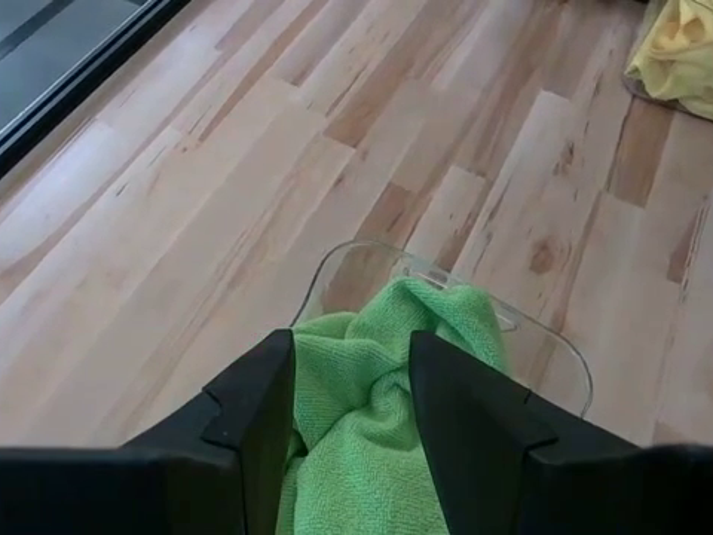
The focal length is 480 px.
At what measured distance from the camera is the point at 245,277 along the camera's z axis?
0.40 m

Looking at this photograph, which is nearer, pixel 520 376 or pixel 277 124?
pixel 520 376

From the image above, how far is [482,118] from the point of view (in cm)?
50.9

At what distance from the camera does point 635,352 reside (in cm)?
40.3

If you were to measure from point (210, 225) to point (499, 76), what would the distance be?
353 millimetres

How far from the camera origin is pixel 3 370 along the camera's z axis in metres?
0.35

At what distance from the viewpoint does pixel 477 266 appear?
0.43 metres

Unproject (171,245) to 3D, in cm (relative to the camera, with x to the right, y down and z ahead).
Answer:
(-16.2, -1.9, 40.9)

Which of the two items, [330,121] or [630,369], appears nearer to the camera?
[630,369]

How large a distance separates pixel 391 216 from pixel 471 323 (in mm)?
182

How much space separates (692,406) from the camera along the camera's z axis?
0.39 m

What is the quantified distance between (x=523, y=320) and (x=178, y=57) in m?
0.44

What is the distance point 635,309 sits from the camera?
1.382ft

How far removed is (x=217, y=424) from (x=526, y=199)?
0.45m

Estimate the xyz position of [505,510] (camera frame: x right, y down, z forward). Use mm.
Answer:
(20, 33, 68)

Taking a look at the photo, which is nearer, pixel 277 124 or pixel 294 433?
pixel 294 433

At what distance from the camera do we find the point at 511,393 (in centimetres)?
7.7
